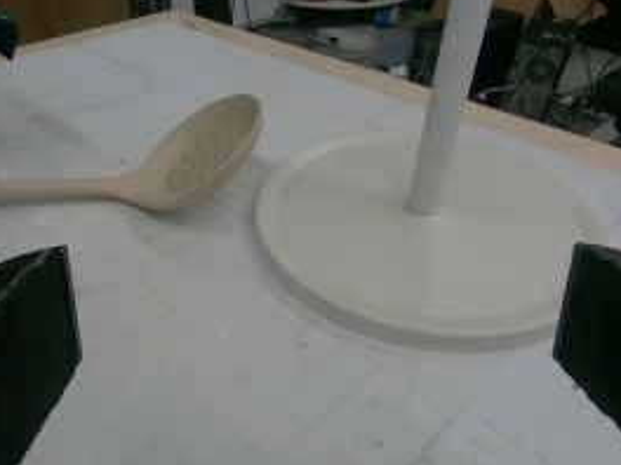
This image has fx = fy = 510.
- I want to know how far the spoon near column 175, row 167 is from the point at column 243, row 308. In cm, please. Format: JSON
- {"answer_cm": 13.4}
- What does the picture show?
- A gripper's view of a white tabletop holding a beige slotted spoon and a round, pale base with an upright pole.
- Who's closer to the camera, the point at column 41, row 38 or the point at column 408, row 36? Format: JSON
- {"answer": "point at column 41, row 38"}
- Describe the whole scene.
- A beige slotted spoon lies on a white work surface beside a round, off-white base with a white pole rising from it. Two dark gripper fingers show at the left and right edges. Behind the table's light wooden edge is a cluttered area with dark equipment and cables.
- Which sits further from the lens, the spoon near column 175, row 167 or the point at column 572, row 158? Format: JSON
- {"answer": "point at column 572, row 158"}
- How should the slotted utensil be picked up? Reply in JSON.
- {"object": "beige slotted spoon", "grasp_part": "handle", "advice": "Close the fingers across the narrow handle, lift gently and keep clear of the nearby pole and base."}
